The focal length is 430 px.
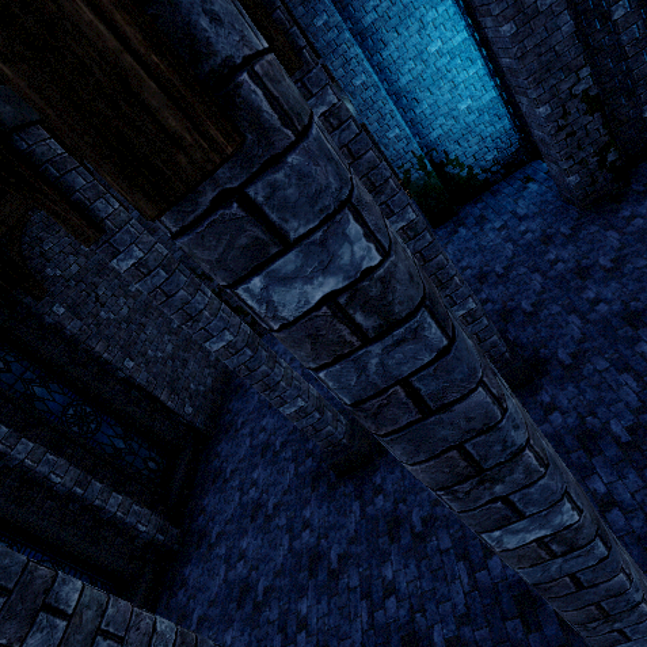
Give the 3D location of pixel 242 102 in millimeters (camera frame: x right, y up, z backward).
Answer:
(-189, 522, -1009)

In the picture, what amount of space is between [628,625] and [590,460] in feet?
10.6

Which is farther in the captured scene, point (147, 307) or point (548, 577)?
point (147, 307)

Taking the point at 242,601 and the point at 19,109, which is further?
the point at 242,601

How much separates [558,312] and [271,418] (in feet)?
22.4

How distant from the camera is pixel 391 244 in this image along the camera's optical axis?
1.31 m

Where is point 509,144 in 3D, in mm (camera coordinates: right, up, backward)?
(4971, 4802, -11090)

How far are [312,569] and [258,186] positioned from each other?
285 inches

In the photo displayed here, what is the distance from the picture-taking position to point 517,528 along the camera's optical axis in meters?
1.97

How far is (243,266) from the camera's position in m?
1.25

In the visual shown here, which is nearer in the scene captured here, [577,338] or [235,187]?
[235,187]

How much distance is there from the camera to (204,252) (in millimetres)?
1232

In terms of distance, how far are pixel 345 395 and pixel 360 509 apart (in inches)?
249

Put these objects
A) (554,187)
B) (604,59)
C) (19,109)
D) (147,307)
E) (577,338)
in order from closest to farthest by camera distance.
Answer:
(19,109)
(577,338)
(604,59)
(554,187)
(147,307)

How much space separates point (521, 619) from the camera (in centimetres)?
477

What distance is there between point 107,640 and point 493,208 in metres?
11.1

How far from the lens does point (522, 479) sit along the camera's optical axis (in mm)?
1776

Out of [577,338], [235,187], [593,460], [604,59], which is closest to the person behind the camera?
[235,187]

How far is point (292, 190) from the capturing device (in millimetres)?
1120

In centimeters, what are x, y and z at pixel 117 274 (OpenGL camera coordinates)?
(-565, 139, -1228)

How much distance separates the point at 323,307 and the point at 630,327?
6.67 m

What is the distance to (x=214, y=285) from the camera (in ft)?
44.6

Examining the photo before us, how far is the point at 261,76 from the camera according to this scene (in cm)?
101
